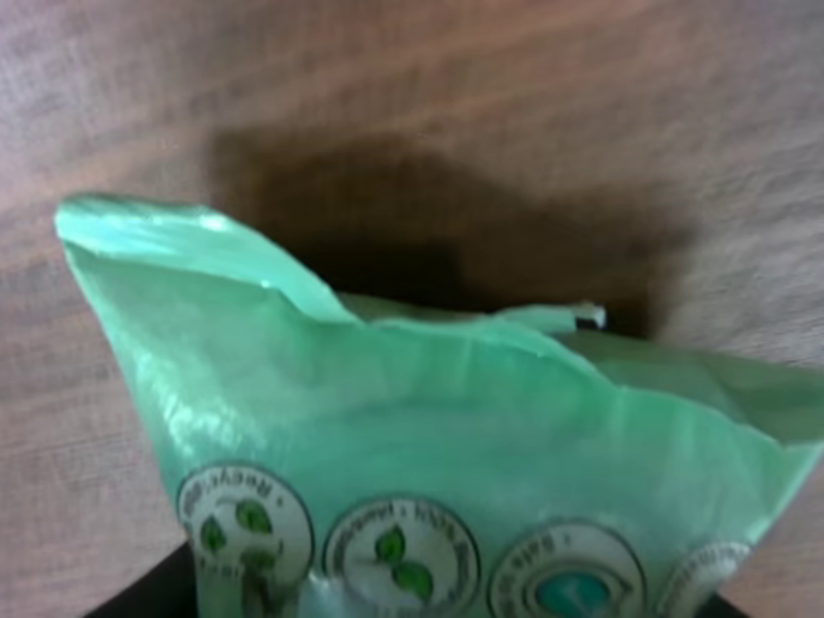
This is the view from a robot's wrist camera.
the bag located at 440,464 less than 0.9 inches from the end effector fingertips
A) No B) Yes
A) No
